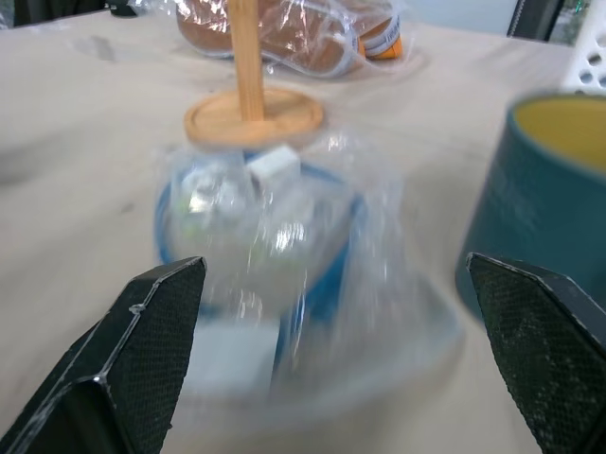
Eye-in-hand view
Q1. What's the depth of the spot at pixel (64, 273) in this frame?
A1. 19.3 cm

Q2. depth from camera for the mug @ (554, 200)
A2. 12.3 cm

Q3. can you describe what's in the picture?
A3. a gripper with two black fingers is over a pale tabletop with a clear plastic bag around something blue-rimmed, a round wooden base with an upright post, a dark teal cup, and a wrapped brown item in the back.

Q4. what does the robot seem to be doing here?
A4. reaching for the clear plastic bag

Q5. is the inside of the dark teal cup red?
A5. no, it's yellow

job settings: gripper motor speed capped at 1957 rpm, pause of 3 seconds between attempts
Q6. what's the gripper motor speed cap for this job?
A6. the gripper motor speed is capped at 1957 rpm.

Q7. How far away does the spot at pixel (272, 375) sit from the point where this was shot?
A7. 14.4 cm

